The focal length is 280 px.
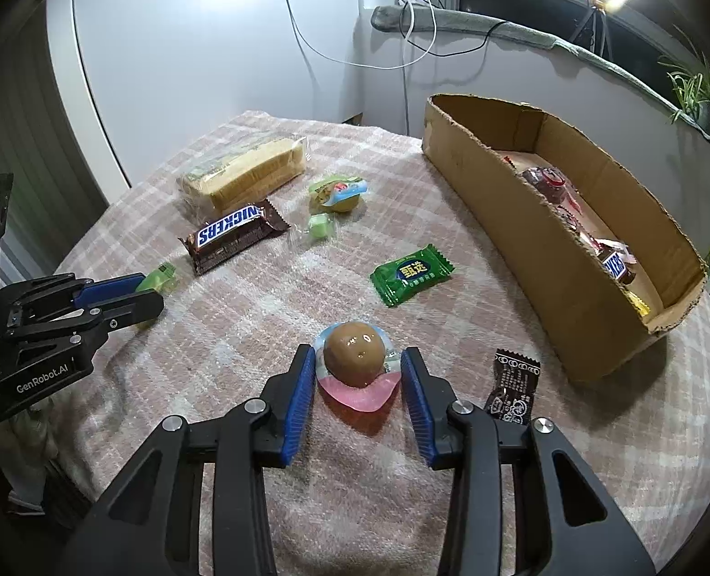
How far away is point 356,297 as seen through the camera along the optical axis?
0.508ft

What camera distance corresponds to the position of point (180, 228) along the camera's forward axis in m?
0.200

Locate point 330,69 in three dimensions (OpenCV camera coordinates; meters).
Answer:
(-0.055, -0.491, 0.489)

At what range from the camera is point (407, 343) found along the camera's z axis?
0.450 feet

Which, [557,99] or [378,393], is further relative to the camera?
[557,99]

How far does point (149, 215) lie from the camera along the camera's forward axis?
0.219 m

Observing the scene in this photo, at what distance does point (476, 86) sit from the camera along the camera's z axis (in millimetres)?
464

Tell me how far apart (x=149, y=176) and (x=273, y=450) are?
1.225 ft

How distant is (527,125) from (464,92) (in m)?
0.367

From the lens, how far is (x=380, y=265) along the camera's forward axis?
168 mm

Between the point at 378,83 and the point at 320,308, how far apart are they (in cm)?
69.6

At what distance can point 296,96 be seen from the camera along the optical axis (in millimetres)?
459

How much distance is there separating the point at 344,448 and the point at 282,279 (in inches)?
4.00

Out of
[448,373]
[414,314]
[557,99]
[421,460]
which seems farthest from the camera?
[557,99]

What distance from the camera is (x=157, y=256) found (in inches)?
7.11

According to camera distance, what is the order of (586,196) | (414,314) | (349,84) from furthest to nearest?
(349,84) > (586,196) > (414,314)

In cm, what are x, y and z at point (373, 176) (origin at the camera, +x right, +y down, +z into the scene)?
(1.6, -9.6, 22.8)

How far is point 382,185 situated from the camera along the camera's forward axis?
0.219 meters

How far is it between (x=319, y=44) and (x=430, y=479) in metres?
0.681

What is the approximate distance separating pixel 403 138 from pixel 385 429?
0.930 feet

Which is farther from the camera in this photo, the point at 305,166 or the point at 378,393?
the point at 305,166

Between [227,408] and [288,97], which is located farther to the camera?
[288,97]

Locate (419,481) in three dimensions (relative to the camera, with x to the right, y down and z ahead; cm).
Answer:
(2.7, 8.1, 9.5)
